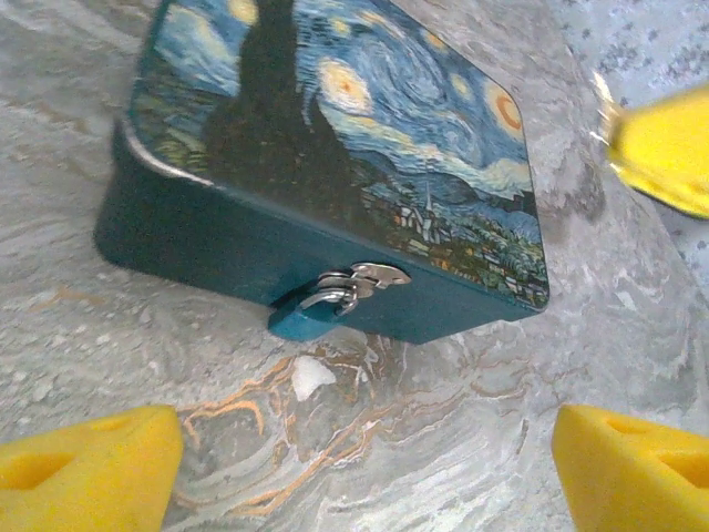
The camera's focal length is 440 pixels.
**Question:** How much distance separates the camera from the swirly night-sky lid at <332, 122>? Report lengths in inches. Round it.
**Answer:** 6 in

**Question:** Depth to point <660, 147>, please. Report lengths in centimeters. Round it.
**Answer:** 14 cm

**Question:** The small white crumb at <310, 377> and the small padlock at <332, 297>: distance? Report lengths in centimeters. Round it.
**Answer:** 5 cm

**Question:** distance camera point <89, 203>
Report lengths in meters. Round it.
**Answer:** 0.16 m

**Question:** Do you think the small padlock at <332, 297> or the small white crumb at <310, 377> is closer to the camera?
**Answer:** the small padlock

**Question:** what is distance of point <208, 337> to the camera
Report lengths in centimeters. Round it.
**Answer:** 17 cm

